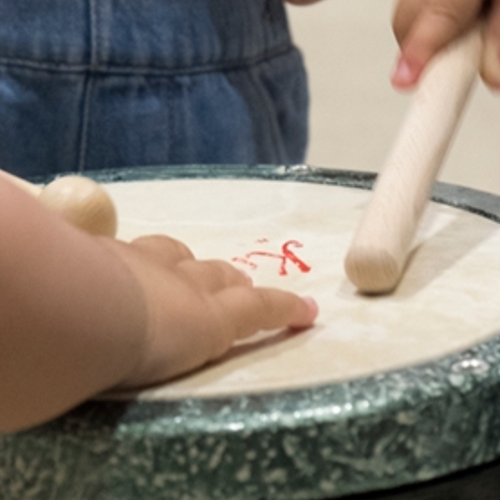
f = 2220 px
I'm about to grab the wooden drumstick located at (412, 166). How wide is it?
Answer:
2.0cm
